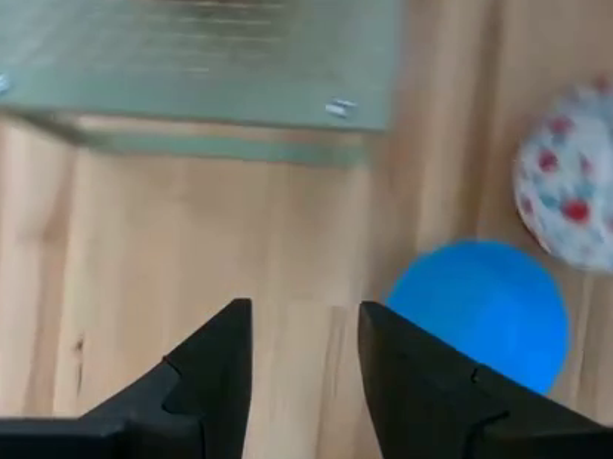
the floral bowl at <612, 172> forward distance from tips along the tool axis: 222 millimetres
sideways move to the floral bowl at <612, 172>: right 220 millimetres
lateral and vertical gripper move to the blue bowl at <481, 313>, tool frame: right 139 millimetres and down 106 millimetres
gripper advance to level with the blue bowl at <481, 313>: 204 millimetres
